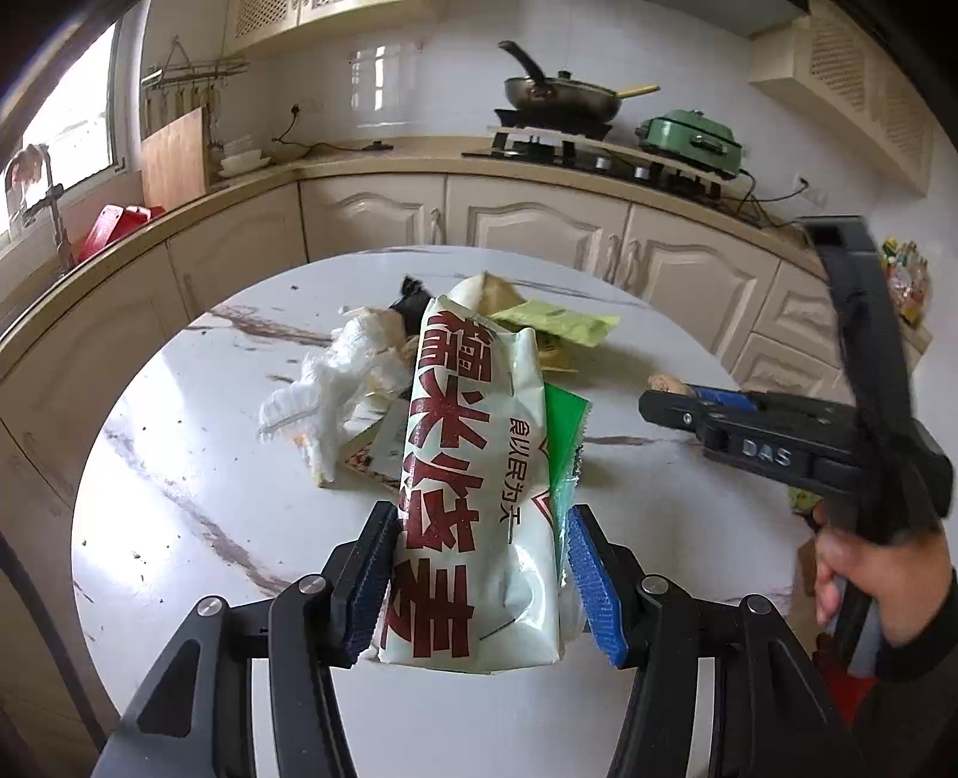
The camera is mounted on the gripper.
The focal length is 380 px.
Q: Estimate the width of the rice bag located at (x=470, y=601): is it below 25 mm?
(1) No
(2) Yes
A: (1) No
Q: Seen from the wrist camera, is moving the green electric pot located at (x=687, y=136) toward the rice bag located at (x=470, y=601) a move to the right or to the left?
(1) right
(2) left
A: (2) left
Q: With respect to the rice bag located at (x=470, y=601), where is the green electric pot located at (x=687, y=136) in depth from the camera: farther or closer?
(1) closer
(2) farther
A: (2) farther
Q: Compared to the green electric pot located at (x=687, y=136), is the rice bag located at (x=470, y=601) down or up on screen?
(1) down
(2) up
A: (1) down
